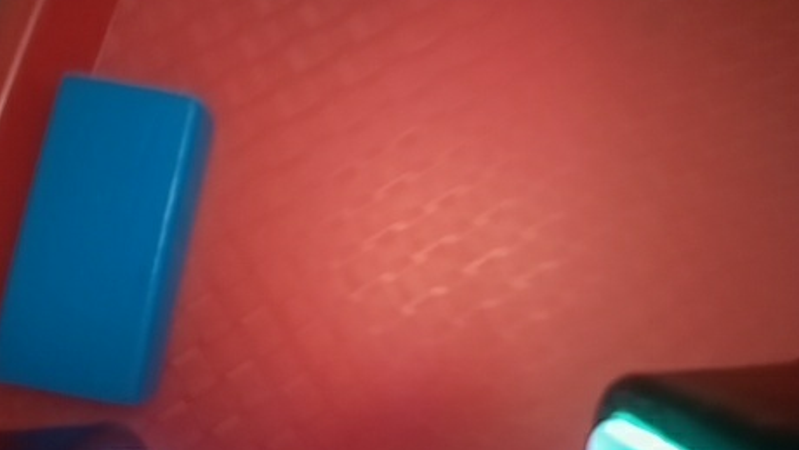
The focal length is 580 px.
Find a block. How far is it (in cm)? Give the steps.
Position in the image: (101, 238)
Endpoints: (67, 395), (136, 85)
Size in pixels = √((136 - 67)² + (395 - 85)²) = 318 px
Real size ≈ 5.8 cm
Distance = focal length · real size / size in pixels = 580 · 5.8 / 318 = 10.6 cm
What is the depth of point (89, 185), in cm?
10.3
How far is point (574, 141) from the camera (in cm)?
13.1
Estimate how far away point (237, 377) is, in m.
0.115
